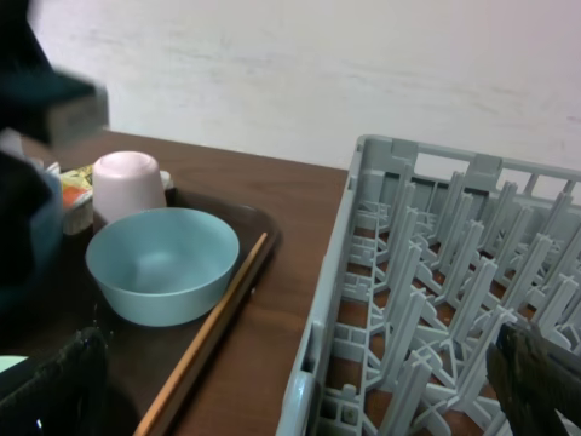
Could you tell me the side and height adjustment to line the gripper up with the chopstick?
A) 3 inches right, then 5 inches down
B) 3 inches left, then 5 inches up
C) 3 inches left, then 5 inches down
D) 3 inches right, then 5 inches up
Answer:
C
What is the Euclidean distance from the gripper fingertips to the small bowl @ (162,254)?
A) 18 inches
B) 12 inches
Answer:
B
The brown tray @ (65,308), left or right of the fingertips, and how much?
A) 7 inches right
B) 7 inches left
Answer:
B
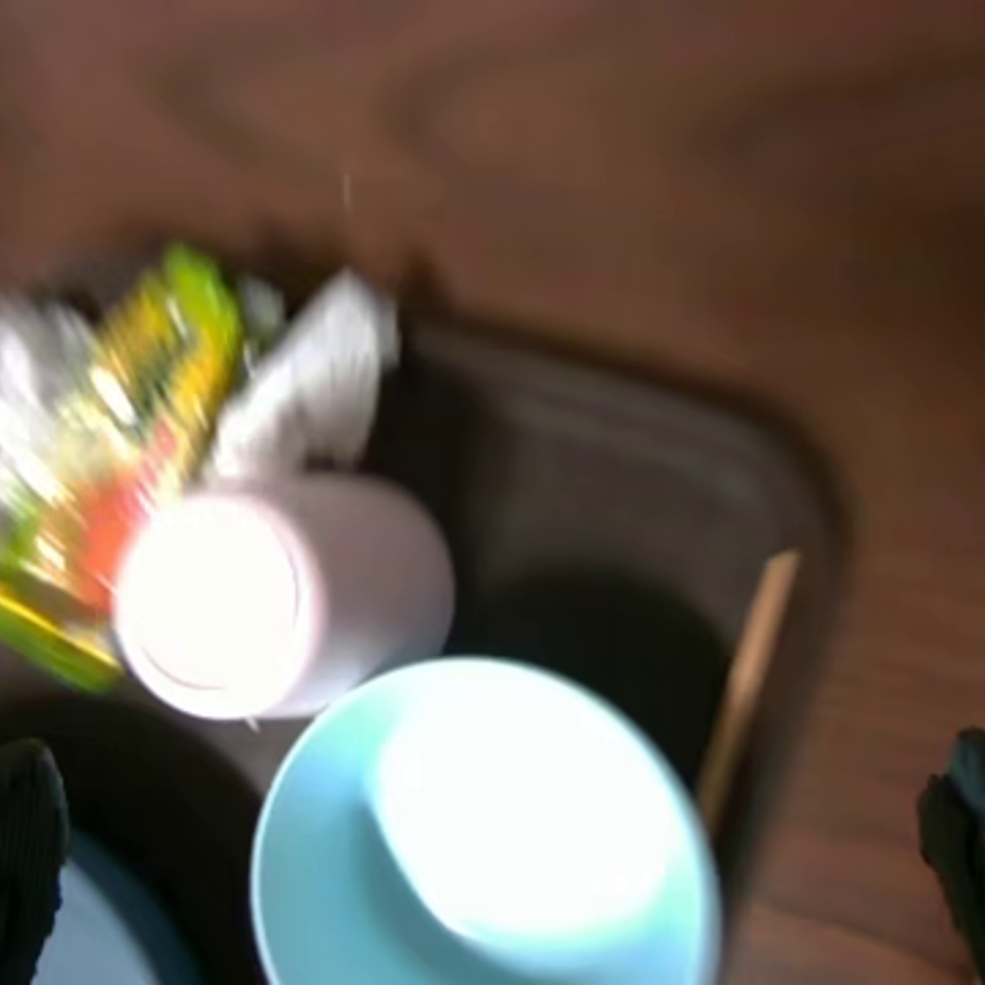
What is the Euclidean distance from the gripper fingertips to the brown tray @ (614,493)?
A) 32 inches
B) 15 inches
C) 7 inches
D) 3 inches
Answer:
C
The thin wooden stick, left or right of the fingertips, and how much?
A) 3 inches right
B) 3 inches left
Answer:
A
